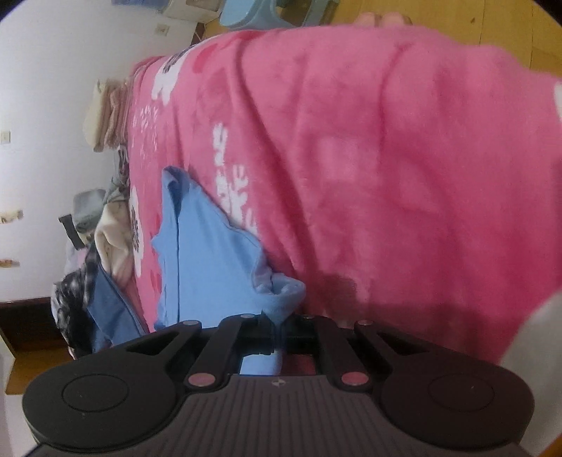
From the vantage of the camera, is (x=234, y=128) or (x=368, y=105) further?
(x=234, y=128)

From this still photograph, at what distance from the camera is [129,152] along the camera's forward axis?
26.30 inches

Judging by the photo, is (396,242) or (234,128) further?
(234,128)

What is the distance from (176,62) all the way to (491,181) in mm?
411

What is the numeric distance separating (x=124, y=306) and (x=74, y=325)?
0.227 metres

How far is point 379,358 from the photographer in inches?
2.56

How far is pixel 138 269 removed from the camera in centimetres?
63.9

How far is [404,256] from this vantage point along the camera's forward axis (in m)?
0.096

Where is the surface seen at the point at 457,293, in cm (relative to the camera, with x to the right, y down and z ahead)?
(6.7, 2.0, 8.0)

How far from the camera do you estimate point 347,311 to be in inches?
4.73

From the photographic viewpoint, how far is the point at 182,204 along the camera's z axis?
0.242 metres

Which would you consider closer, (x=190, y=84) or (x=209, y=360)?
(x=209, y=360)

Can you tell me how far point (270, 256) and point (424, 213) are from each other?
0.283ft

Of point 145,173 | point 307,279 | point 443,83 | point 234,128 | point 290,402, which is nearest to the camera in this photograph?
point 290,402

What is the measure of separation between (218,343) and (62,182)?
202.9 centimetres

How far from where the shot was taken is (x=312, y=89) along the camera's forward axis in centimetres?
12.0

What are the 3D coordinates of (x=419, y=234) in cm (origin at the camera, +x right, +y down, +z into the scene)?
(5.4, -0.2, 9.0)

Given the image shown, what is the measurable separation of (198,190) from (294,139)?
0.119 m

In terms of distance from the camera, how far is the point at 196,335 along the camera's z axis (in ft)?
0.265

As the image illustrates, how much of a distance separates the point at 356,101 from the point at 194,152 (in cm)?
17.9

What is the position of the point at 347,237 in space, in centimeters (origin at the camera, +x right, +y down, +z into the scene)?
(3.2, -0.1, 11.6)

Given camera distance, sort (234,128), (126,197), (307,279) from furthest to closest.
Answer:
(126,197)
(234,128)
(307,279)

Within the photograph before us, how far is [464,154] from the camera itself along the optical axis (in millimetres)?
70
